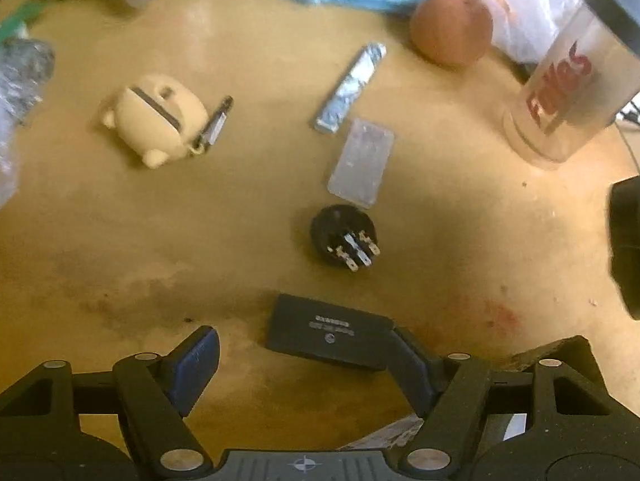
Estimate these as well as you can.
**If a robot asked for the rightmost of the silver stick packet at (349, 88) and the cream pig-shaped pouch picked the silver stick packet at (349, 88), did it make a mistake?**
no

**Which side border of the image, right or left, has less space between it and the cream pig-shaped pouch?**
left

